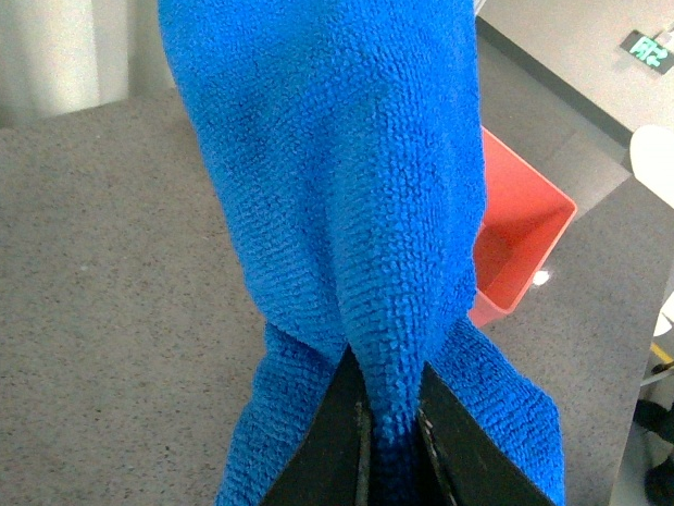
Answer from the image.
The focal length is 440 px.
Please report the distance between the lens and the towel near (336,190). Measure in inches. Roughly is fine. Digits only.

4

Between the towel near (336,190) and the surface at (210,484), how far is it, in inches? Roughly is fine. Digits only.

12

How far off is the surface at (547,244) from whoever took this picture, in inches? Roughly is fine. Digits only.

20

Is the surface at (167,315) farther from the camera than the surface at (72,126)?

no

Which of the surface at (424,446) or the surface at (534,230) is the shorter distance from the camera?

surface at (424,446)

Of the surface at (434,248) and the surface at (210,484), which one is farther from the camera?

surface at (210,484)

